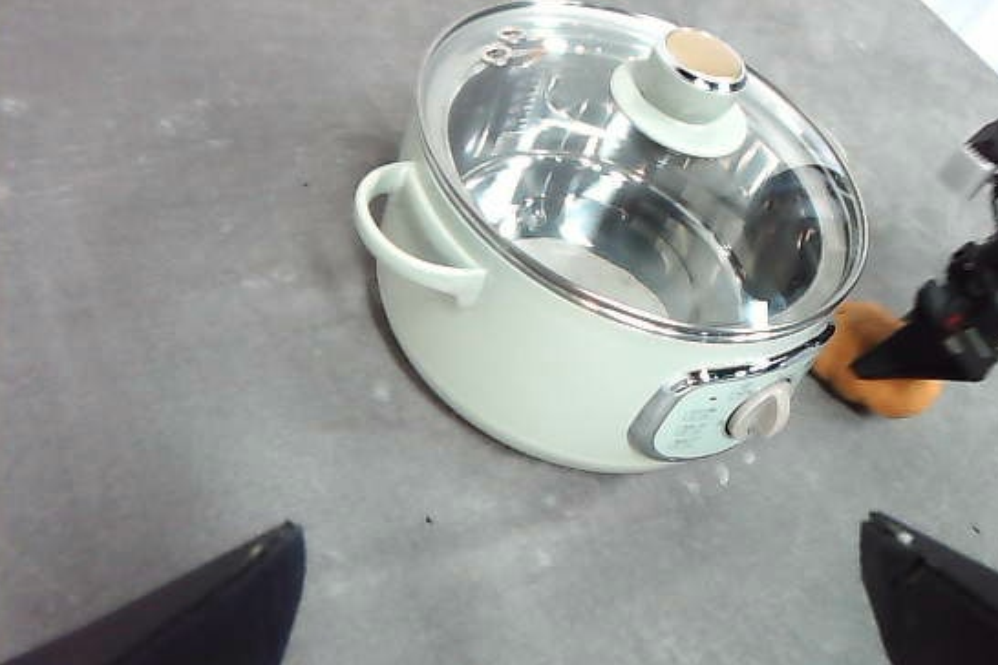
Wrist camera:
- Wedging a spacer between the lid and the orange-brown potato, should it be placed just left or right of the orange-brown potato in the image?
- Left
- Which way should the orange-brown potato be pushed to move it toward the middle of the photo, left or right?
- Left
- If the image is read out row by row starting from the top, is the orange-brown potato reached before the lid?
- No
